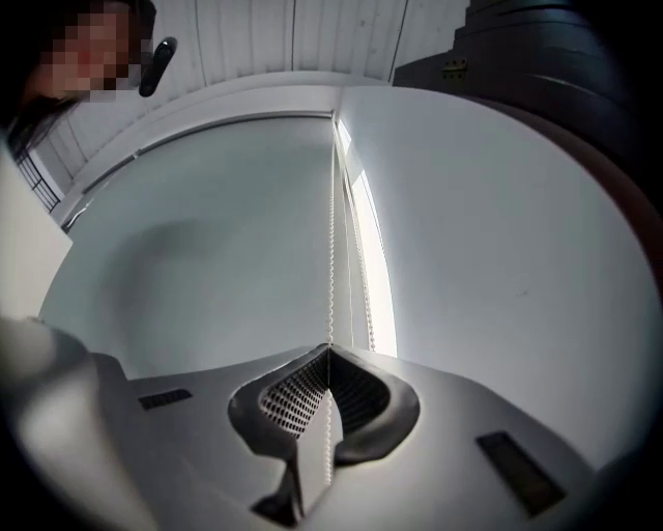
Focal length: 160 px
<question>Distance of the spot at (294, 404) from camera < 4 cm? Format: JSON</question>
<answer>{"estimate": false}</answer>
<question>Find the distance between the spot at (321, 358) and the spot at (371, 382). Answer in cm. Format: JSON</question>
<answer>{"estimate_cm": 3.6}</answer>
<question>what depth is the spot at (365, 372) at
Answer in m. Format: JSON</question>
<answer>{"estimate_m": 0.072}</answer>
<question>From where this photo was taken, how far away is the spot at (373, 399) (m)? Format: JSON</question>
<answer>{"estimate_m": 0.064}</answer>
